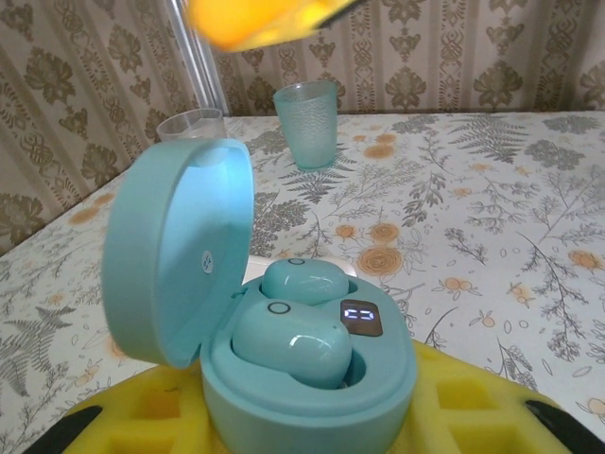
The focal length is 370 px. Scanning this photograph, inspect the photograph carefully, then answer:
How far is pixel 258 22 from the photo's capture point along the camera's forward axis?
9.0cm

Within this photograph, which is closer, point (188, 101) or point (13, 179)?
point (13, 179)

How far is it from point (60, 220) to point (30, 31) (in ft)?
0.806

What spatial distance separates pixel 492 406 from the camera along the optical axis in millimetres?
62

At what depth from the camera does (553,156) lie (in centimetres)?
42.1

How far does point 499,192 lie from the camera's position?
384 mm

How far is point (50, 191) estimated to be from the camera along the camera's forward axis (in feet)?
1.677

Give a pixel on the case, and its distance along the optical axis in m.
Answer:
(307, 427), 0.051 m

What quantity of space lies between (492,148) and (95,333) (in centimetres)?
47.8

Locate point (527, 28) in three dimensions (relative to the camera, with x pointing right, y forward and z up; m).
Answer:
(0.310, 0.510, 0.278)

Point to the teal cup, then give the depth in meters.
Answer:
[310,123], 0.443 meters

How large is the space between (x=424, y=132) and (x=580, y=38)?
238mm

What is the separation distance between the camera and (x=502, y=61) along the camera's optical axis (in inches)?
21.48

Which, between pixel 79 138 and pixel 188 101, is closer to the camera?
pixel 79 138

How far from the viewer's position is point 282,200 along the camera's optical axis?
1.455ft

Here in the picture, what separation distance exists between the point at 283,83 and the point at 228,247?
0.672m

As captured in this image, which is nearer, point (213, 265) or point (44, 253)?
point (213, 265)

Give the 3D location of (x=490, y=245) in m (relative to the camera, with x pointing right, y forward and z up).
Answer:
(0.163, 0.324, -0.016)

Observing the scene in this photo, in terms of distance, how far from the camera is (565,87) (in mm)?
535
